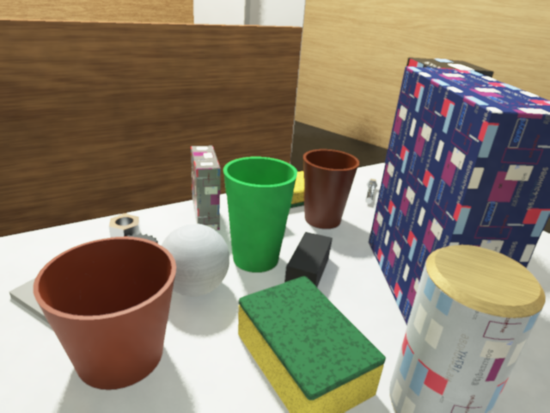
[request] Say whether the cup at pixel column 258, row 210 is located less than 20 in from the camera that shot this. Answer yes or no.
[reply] Yes
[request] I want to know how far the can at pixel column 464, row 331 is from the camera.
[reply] 9.0 in
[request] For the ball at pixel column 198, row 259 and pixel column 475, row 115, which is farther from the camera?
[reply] The ball at pixel column 198, row 259
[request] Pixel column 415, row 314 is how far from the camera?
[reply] 10.3 in
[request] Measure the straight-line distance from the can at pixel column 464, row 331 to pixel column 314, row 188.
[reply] 11.0 in
